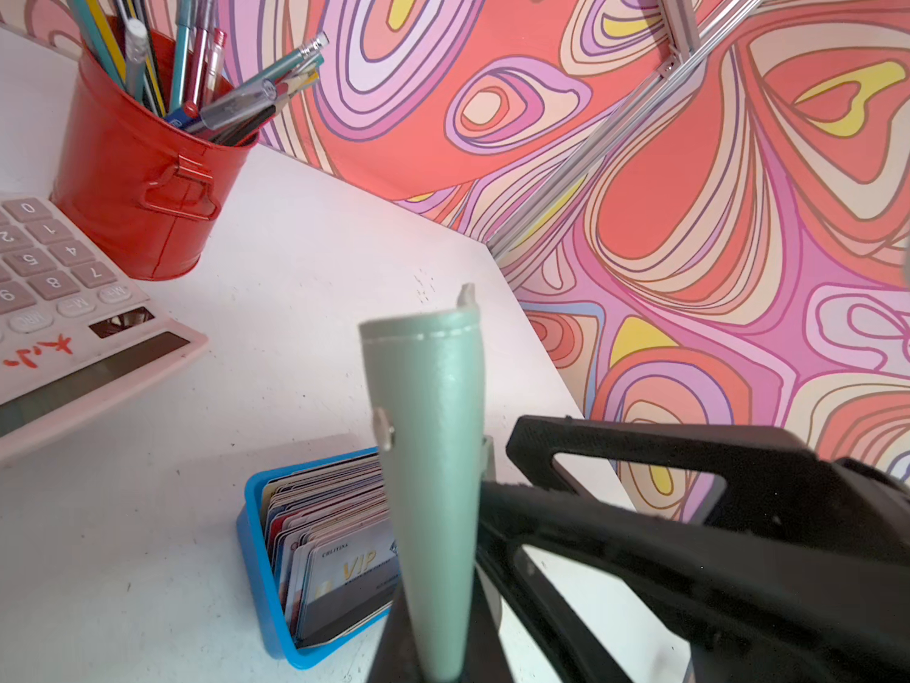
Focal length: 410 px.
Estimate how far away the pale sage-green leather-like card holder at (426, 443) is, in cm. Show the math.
Actual span: about 5.3 cm
Edge pixels: (418, 314), (461, 672)
Span in the image = sqrt((461 - 418)^2 + (672 - 314)^2) = 361 px
Depth = focal length * actual span / span in the image = 410 * 5.3 / 361 = 6.0 cm
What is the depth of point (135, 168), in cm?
23.1
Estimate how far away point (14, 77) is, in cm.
30.7
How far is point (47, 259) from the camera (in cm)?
22.9
